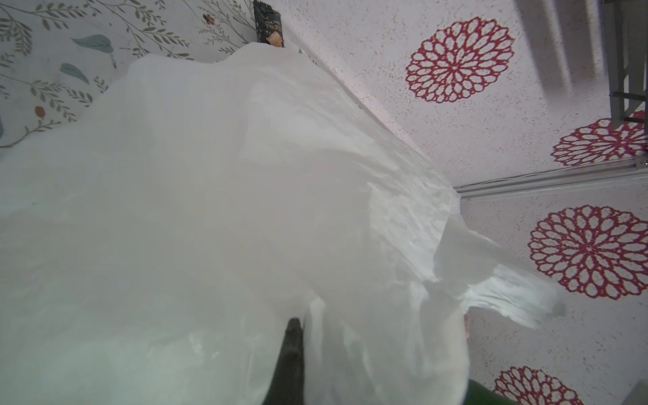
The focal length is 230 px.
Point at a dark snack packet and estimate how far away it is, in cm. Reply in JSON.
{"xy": [266, 17], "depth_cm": 35.6}
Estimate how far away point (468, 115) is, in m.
0.529
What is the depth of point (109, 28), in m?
0.250
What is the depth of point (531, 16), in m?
0.350
